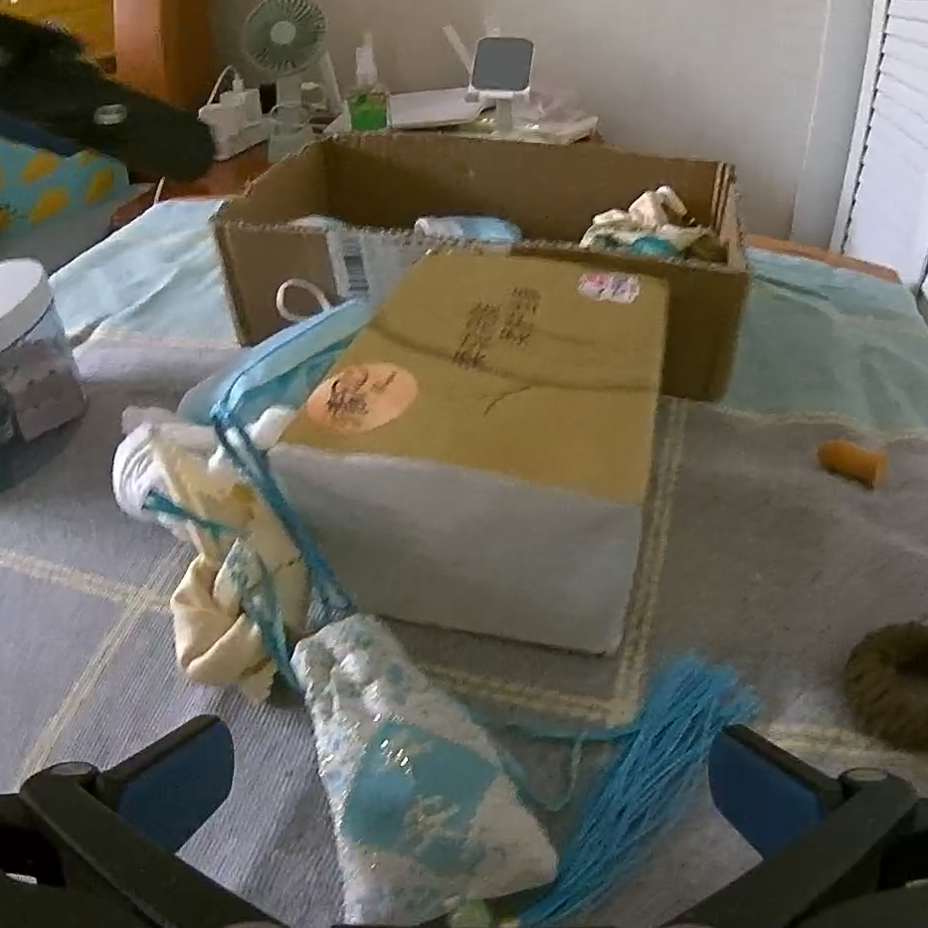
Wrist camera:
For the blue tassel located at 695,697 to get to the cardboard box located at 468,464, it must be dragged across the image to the left.
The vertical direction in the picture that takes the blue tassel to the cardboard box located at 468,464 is up.
